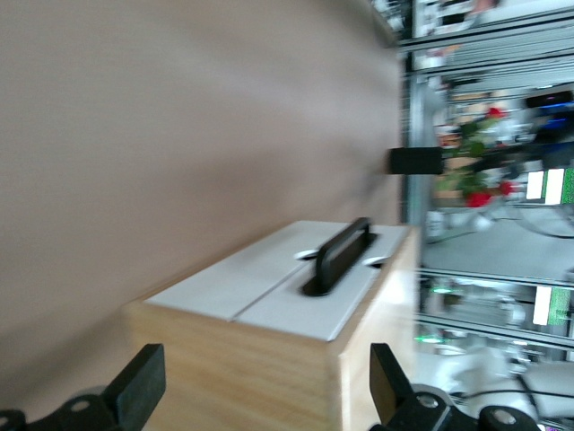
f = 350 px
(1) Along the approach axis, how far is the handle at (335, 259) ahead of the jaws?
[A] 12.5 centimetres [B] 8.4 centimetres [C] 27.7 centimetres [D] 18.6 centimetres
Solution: D
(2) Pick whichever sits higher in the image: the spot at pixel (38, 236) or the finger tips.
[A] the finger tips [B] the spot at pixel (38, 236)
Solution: B
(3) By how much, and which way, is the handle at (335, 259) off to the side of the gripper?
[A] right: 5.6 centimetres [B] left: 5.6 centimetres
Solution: A
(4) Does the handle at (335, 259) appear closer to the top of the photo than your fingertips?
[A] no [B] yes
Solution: B
